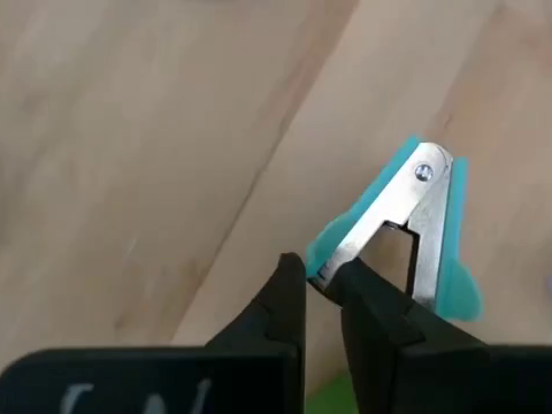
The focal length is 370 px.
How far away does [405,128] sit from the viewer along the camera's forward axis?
0.461ft

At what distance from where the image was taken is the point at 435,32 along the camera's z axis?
14.2 cm

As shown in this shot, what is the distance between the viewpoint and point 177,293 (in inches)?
5.27

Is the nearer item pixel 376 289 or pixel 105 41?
pixel 376 289

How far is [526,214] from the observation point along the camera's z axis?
0.144 m

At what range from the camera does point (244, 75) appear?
0.446ft

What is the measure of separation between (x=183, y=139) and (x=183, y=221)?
29 mm

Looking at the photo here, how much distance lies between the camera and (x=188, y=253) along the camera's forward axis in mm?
134

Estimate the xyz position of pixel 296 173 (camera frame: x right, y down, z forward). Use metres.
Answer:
(0.007, -0.012, 0.137)

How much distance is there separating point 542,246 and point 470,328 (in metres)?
0.045

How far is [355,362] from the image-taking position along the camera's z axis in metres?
0.082

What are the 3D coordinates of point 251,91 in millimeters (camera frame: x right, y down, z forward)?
(-9, -42, 136)

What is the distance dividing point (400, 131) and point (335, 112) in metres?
0.026

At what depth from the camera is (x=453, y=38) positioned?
0.466 feet

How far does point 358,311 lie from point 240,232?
66 mm
